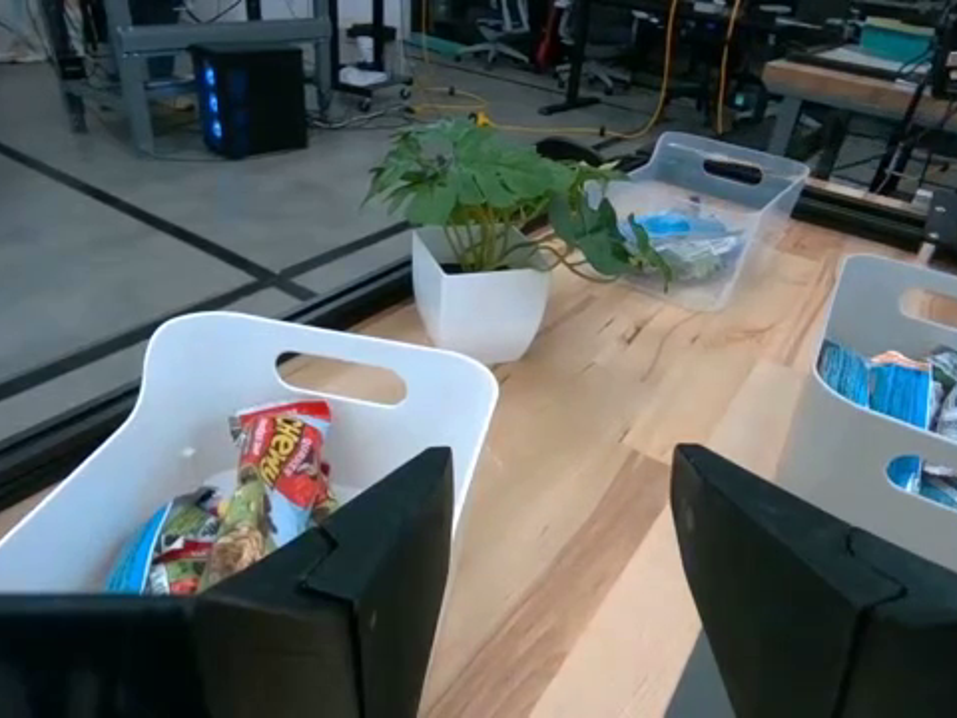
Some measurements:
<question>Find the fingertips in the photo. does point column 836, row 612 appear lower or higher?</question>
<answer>lower</answer>
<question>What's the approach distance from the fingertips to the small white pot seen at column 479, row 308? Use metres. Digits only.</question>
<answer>0.262</answer>
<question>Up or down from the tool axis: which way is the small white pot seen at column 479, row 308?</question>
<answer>down</answer>
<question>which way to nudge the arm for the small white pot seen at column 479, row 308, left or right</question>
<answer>left</answer>
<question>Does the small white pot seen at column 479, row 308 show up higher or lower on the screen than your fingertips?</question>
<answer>higher</answer>
